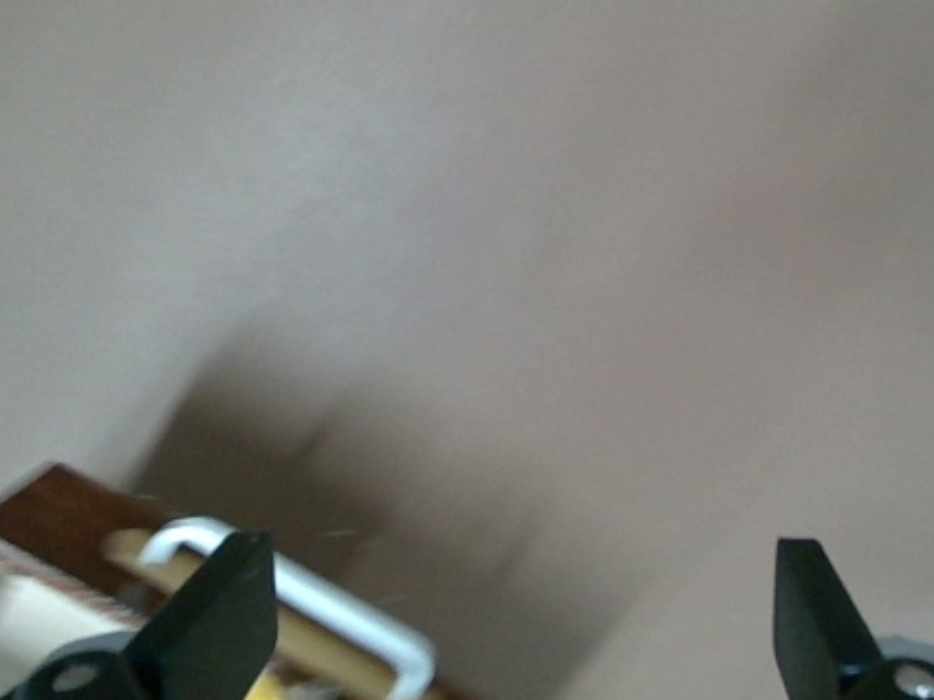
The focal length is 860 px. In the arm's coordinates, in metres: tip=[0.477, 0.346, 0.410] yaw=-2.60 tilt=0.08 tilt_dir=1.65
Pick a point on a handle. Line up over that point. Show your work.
Handle: pixel (320, 613)
Going straight down, the gripper lands at: (590, 219)
Error right in the picture ≈ -0.146 m
Error up in the picture ≈ -0.194 m
Picture right, in the arm's axes = (cos(yaw), sin(yaw)) = (cos(-2.60), sin(-2.60)) = (-0.857, -0.516)
Picture up, in the arm's axes = (-sin(yaw), cos(yaw)) = (0.516, -0.857)
Move = error right * picture right + error up * picture up = -0.146 * (-0.857, -0.516) + (-0.194) * (0.516, -0.857) = (0.025, 0.242) m
New position = tip + move = (0.477, 0.346) + (0.025, 0.242) = (0.502, 0.588) m
Distance to move = sqrt(0.025^2 + 0.242^2) = 0.243 m
Lined up already (within 0.02 m)? 0.243 >= 0.02, so no
